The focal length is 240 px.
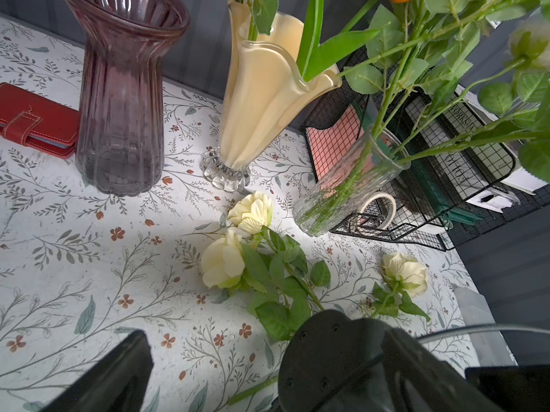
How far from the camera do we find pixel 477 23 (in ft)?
0.783

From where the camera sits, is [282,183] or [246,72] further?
[282,183]

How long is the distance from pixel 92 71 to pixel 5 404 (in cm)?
27.0

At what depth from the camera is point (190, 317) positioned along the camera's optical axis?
28.4cm

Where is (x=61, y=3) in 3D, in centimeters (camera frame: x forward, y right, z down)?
(39.8, -36.8, -32.8)

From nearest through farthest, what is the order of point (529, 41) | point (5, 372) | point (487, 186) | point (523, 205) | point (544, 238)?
point (5, 372) → point (529, 41) → point (487, 186) → point (523, 205) → point (544, 238)

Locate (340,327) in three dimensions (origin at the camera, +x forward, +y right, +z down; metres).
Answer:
(0.151, 0.040, 0.069)

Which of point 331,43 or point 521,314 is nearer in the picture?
point 331,43

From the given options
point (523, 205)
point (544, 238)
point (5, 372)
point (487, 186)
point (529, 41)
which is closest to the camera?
point (5, 372)

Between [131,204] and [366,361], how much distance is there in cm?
31.5

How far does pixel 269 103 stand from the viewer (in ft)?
0.915

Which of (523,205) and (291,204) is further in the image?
(523,205)

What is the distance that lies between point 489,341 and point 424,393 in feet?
2.050

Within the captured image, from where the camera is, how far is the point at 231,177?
1.331 feet

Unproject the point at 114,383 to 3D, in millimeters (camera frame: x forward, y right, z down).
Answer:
(72, -49, 51)

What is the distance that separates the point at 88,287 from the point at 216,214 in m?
0.179

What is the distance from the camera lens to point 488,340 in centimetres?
51.7

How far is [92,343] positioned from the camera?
22.9cm

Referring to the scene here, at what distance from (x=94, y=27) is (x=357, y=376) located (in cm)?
27.4

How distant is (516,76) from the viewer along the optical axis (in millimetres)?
319

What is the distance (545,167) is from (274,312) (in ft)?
0.958

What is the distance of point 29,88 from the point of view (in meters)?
0.329

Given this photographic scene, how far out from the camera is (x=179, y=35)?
19.9cm
